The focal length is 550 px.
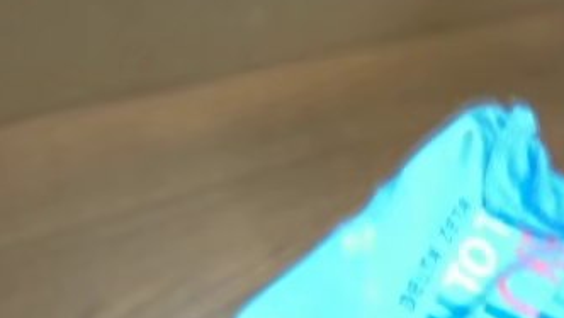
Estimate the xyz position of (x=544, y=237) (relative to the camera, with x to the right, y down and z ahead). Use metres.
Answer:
(0.263, 0.079, 0.593)

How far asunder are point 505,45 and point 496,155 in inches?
10.29

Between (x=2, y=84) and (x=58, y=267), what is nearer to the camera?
(x=58, y=267)

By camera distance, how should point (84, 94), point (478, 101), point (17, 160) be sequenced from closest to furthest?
point (17, 160) → point (84, 94) → point (478, 101)

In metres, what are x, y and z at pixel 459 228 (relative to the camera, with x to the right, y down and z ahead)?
(0.176, 0.070, 0.582)

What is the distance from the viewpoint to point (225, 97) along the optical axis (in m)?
0.662

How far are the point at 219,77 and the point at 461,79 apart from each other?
324 millimetres

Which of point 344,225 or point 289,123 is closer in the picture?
point 344,225

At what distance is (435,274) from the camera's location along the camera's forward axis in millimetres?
538

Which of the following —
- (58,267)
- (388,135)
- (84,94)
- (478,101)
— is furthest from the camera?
(478,101)

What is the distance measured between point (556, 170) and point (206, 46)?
0.428m

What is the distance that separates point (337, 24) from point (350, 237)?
0.319m

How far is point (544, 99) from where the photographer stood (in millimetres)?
765

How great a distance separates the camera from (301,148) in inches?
24.55

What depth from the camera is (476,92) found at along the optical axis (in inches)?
29.51

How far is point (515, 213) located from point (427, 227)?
103 mm

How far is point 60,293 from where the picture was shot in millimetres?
451

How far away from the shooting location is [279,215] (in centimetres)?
55.2

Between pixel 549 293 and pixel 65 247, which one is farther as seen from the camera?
pixel 549 293

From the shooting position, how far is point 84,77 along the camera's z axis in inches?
23.32

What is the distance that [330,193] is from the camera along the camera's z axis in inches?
23.00

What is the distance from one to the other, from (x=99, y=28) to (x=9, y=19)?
9.2 centimetres

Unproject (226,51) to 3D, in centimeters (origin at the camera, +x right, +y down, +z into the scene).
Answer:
(-6.9, -13.2, 67.6)
